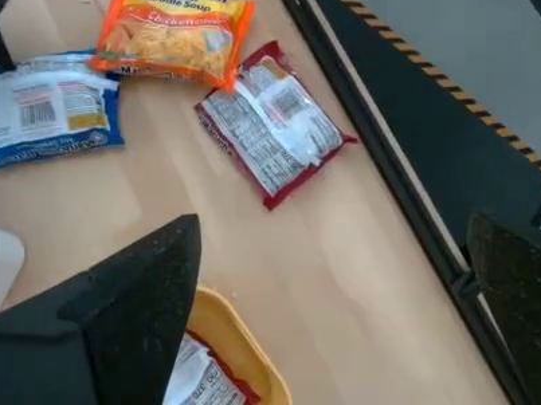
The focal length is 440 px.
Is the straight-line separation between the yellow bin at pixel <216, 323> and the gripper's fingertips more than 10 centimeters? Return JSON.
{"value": true}

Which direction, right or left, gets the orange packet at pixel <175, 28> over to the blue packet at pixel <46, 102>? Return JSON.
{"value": "left"}

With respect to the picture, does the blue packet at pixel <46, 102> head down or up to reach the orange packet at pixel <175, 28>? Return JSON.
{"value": "up"}

